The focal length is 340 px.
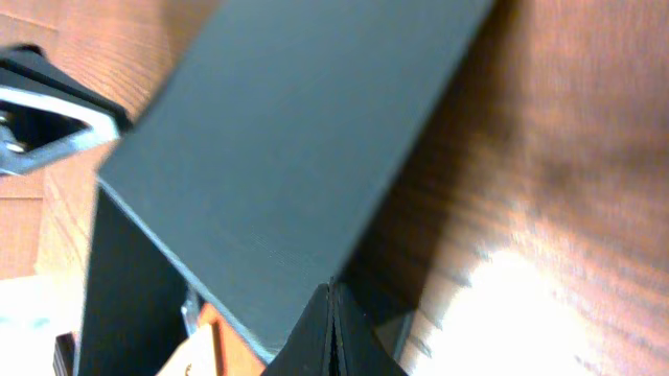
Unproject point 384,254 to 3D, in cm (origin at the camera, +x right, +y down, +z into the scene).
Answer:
(2.6, 3.4, 16.9)

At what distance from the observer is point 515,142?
0.429ft

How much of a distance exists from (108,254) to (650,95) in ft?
0.947

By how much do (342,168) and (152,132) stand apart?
0.441ft

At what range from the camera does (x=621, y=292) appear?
0.109m

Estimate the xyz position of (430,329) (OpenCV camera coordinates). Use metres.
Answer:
(0.044, 0.064, 0.152)

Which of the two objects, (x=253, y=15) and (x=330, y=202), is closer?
(x=330, y=202)

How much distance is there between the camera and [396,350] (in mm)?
161

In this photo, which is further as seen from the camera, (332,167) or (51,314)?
(51,314)

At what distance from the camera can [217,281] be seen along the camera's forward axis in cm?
13.8

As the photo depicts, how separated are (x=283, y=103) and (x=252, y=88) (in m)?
0.027

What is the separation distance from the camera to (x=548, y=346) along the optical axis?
0.400 feet

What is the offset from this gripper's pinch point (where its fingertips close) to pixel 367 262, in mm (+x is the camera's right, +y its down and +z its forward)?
(19, 5, 81)

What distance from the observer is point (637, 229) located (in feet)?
0.351

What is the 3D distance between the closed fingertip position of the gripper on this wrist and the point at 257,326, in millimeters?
42

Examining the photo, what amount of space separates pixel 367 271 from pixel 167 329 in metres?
0.213

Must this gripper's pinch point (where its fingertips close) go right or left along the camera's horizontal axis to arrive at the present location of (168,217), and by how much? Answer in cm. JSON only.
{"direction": "left", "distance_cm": 8.0}

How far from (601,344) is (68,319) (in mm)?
771

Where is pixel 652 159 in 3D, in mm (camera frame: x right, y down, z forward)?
(100, -9, 105)

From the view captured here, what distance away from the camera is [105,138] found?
0.211 metres

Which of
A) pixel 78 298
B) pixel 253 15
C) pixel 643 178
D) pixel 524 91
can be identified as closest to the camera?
pixel 643 178

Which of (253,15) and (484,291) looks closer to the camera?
(484,291)

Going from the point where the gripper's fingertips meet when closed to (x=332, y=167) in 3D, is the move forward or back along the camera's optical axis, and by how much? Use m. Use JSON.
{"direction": "forward", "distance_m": 0.035}

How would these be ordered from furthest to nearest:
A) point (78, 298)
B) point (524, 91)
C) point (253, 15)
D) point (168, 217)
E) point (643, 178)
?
point (78, 298), point (253, 15), point (168, 217), point (524, 91), point (643, 178)

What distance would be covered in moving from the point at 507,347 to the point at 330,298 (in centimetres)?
9.2

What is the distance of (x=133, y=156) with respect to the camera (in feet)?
0.657

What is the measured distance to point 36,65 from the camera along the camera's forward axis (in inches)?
8.46
